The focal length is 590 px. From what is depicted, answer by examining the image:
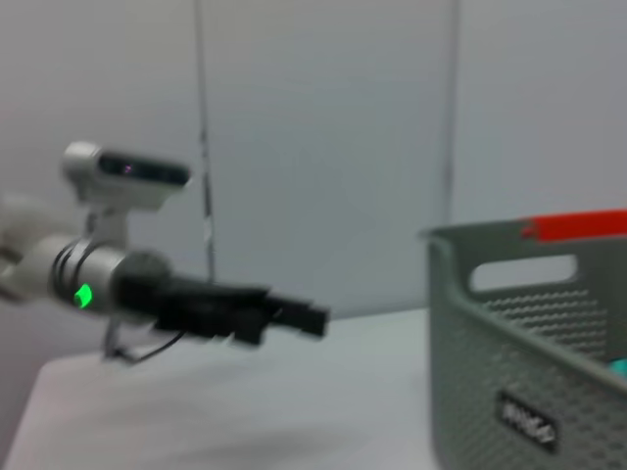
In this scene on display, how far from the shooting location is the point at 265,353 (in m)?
0.784

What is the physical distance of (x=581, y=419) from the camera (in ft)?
1.053

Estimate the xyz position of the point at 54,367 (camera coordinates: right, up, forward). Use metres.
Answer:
(-0.342, -0.169, 0.773)

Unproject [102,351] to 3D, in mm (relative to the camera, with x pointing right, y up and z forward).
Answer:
(-303, -160, 834)

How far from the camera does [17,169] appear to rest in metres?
0.765

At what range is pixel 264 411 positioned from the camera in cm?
62.6

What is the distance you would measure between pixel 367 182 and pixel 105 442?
503mm

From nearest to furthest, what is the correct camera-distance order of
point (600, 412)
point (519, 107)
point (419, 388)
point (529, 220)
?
point (600, 412), point (529, 220), point (419, 388), point (519, 107)

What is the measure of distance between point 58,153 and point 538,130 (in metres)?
0.648

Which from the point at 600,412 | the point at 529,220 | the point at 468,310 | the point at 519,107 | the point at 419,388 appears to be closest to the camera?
the point at 600,412

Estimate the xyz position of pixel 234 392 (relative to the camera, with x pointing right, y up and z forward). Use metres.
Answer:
(-0.096, -0.176, 0.675)

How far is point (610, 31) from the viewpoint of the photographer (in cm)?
83.4

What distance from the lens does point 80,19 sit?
747 mm

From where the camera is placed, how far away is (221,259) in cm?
85.6

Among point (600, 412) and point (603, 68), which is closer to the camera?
point (600, 412)

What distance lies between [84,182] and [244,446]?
28.0cm

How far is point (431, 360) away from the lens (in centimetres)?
49.5

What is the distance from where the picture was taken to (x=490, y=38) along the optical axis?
0.816m

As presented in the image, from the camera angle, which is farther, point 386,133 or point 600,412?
point 386,133

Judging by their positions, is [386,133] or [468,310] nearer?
[468,310]

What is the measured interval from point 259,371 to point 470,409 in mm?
348

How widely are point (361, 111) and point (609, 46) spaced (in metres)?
0.355

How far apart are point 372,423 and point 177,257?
0.386 meters
